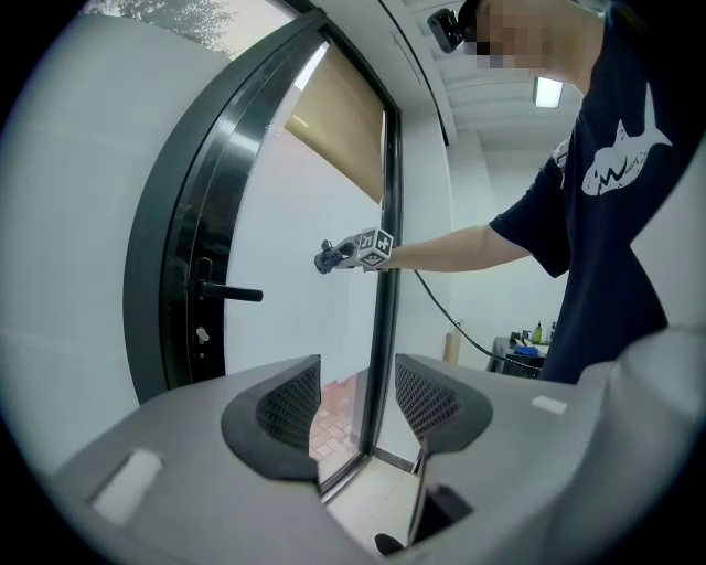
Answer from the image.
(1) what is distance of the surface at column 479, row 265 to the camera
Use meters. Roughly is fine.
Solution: 0.35 m
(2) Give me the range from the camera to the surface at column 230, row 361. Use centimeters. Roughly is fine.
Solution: 31 cm
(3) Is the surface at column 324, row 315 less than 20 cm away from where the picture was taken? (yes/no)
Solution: no
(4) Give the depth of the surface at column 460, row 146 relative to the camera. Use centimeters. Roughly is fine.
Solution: 124 cm
